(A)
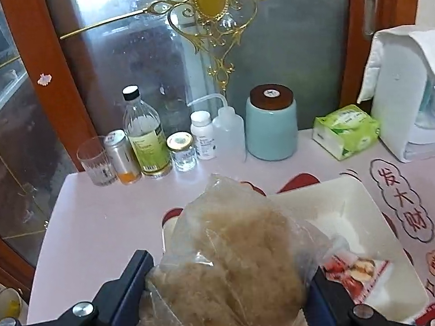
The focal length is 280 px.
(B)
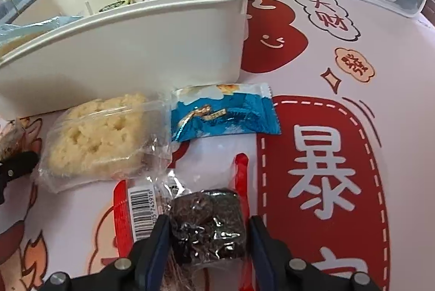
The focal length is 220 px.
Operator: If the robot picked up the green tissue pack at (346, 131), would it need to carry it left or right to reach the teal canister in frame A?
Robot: Left
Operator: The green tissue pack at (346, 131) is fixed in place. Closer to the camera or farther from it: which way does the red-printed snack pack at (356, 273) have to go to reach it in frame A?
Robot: Farther
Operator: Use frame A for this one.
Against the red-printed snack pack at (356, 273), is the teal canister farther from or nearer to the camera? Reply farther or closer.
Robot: Farther
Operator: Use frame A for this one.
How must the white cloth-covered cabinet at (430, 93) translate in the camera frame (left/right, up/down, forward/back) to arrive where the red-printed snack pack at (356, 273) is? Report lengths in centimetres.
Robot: 24.3 cm left, 29.8 cm down, 9.3 cm back
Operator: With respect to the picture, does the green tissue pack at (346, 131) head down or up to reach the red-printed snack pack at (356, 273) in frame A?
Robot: Down
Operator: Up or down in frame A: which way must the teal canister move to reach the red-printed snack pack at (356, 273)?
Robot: Down
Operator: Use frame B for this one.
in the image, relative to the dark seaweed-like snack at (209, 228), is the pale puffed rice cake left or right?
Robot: Left
